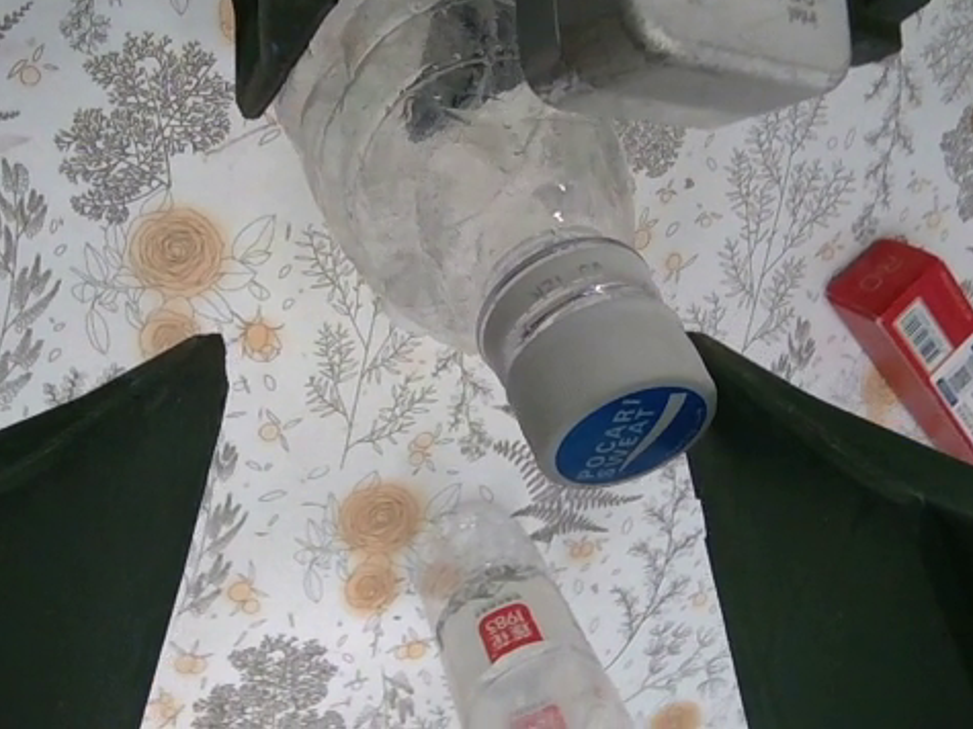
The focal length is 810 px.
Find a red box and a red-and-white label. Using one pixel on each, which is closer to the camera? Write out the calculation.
Red box: at (898, 299), depth: about 41.4 cm
Red-and-white label: at (506, 629), depth: about 33.6 cm
Depths: 33.6 < 41.4
Closer to the camera: red-and-white label
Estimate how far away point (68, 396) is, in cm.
35.3
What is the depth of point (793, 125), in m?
0.416
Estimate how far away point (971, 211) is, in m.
0.465
